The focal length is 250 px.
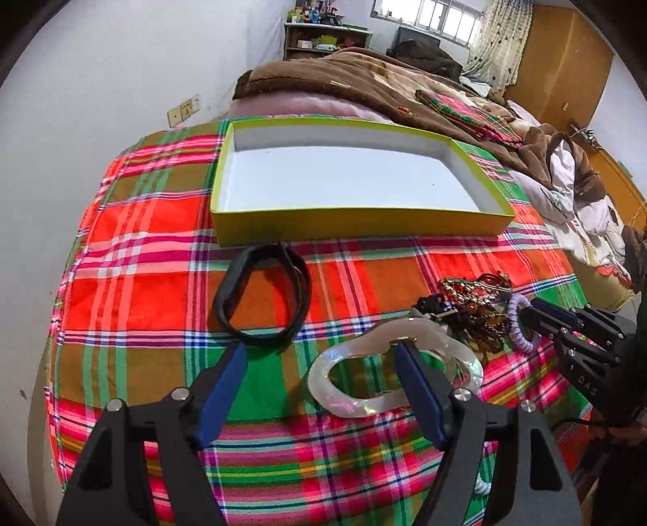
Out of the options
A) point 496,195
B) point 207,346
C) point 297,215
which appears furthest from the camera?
point 496,195

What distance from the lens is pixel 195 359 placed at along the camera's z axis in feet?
0.409

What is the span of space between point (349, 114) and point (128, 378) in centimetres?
50.6

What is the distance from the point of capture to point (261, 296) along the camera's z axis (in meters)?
0.152

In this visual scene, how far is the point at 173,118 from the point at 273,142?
3.323ft

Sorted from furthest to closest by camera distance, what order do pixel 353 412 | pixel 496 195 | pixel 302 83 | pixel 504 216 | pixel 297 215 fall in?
pixel 302 83 → pixel 496 195 → pixel 504 216 → pixel 297 215 → pixel 353 412

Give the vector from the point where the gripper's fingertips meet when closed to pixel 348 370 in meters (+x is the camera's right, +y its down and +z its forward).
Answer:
(0.017, 0.018, 0.004)

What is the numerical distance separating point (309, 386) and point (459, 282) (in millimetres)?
135

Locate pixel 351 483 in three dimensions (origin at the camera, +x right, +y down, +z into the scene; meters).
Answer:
(0.017, 0.109, 0.098)

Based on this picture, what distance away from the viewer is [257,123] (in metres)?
0.224

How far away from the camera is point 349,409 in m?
0.096

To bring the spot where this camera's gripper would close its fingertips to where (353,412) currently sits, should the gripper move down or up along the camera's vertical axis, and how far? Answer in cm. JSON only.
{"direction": "down", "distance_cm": 2.3}

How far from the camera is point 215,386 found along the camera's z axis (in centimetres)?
7.7

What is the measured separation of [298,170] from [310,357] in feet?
0.565

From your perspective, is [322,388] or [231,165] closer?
[322,388]

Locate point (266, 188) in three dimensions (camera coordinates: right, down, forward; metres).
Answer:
(-0.047, -0.079, 0.205)

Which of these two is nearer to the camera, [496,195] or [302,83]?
[496,195]

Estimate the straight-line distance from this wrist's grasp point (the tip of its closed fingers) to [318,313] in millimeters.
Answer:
25

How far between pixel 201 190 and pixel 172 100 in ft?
3.446

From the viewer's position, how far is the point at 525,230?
0.237 metres

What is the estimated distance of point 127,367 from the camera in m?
0.112

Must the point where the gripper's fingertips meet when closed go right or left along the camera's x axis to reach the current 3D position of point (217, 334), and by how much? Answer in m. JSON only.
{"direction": "left", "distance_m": 0.060}

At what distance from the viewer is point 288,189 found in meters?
0.207

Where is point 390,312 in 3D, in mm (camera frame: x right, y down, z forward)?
(46, 22, 157)

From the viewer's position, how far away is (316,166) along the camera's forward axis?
23.0cm

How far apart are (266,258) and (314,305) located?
0.148 ft
